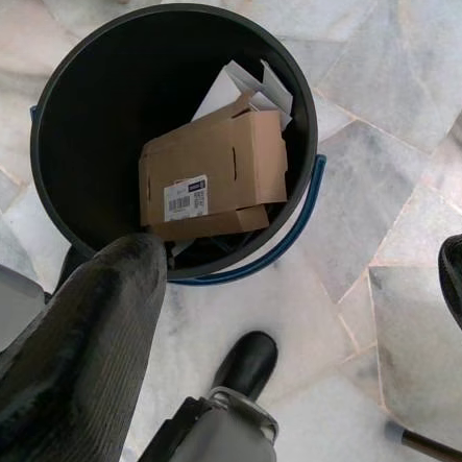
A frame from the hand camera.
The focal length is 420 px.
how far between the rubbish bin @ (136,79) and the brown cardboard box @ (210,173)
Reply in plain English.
About 0.143 metres, straight-line.
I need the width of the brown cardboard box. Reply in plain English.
Around 0.144 metres, I'd say.
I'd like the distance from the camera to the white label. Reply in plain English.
The depth is 0.548 metres.
